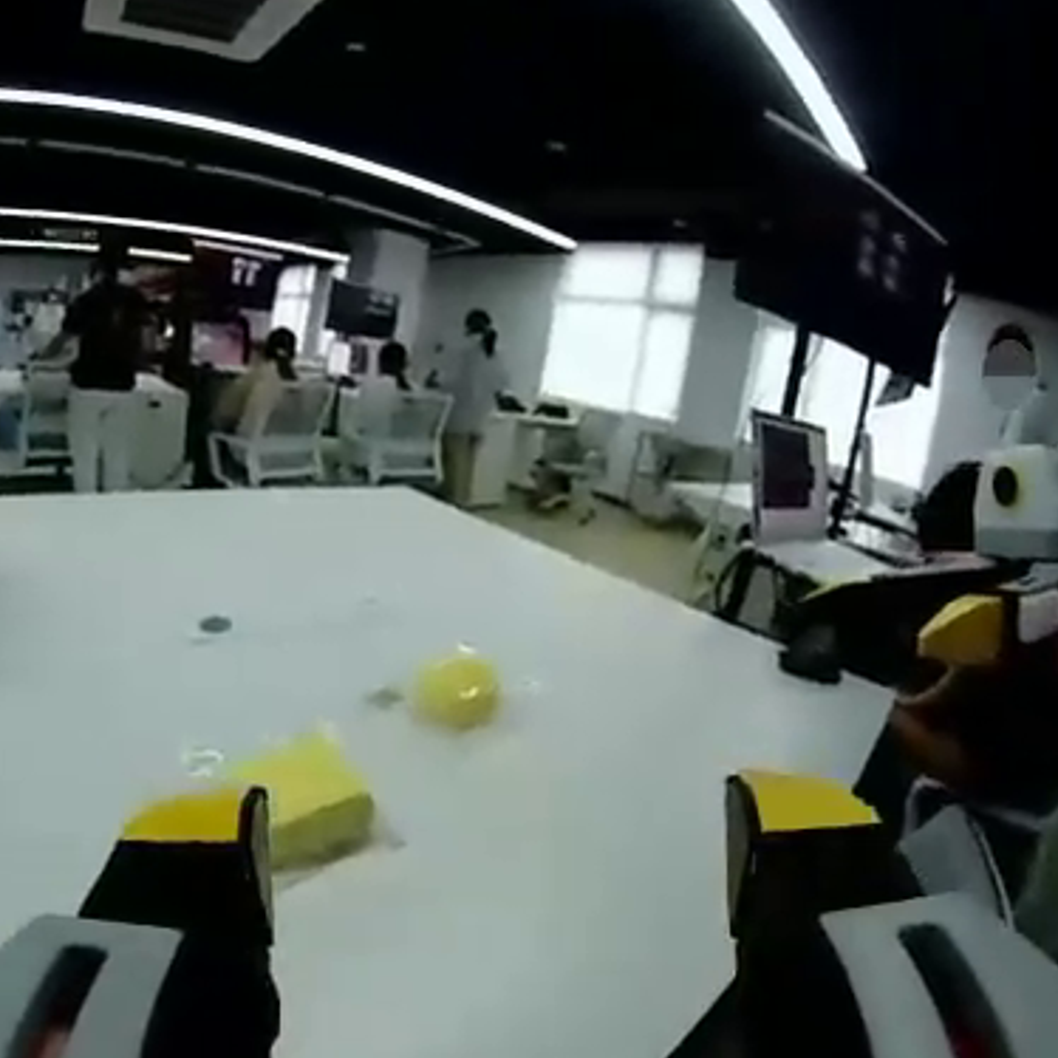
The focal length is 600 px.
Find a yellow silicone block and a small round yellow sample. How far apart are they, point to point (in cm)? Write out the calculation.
Yellow silicone block: at (321, 801), depth ~ 34.4 cm
Small round yellow sample: at (459, 688), depth ~ 53.7 cm
Gap in the image plane ~ 8.3 cm
Depth gap = 53.7 - 34.4 = 19.3 cm
Straight-line distance = sqrt(gap in the image plane**2 + depth gap**2) = sqrt(8.3**2 + 19.3**2) = 21.0 cm
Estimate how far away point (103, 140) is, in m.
3.52
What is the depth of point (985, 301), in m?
3.24
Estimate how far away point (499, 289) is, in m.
6.54
